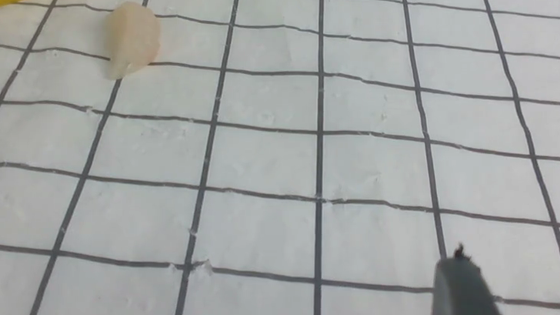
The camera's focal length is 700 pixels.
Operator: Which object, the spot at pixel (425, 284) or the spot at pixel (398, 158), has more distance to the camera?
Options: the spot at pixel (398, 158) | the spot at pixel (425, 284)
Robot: the spot at pixel (398, 158)
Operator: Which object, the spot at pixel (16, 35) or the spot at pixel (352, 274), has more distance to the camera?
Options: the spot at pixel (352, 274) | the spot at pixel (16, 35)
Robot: the spot at pixel (16, 35)
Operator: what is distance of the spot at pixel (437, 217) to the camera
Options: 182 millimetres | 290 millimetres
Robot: 290 millimetres
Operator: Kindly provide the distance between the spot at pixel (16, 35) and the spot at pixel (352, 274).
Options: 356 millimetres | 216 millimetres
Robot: 216 millimetres
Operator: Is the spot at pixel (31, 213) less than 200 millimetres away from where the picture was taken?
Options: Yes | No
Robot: No
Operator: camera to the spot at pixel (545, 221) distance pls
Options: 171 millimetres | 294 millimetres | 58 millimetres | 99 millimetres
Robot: 294 millimetres
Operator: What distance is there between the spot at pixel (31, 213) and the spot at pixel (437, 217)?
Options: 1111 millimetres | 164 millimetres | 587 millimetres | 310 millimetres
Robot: 164 millimetres
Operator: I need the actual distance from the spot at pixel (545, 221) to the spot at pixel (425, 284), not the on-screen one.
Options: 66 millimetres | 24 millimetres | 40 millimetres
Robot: 66 millimetres
